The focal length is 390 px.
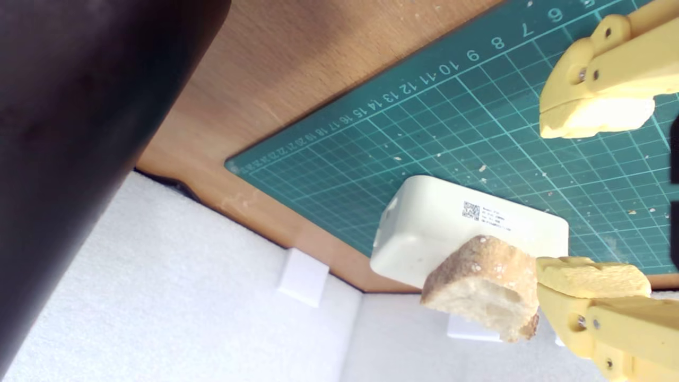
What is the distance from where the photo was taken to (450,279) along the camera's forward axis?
29.6cm

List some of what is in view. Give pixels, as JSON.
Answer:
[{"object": "bread", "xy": [485, 287]}, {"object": "white block", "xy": [467, 228]}]

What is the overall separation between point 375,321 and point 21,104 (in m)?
0.626

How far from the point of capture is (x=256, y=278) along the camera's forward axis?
0.585m

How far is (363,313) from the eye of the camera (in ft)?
2.276

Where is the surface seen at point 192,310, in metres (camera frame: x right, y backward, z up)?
(-0.179, -0.521, -0.143)

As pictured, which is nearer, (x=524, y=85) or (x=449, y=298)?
(x=524, y=85)

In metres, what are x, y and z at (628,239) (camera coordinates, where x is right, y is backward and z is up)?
(0.252, -0.330, -0.031)

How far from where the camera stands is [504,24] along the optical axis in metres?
0.201

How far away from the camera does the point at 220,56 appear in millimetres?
290

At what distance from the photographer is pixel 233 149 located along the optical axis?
40.5 centimetres

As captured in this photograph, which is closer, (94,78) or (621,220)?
(94,78)

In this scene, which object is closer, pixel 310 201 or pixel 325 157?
pixel 325 157

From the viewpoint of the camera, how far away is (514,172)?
300 millimetres

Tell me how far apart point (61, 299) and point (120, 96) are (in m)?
0.405

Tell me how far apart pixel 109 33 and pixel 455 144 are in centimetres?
23.5

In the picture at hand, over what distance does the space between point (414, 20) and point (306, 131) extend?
140mm

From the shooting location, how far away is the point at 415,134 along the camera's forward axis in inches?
11.64
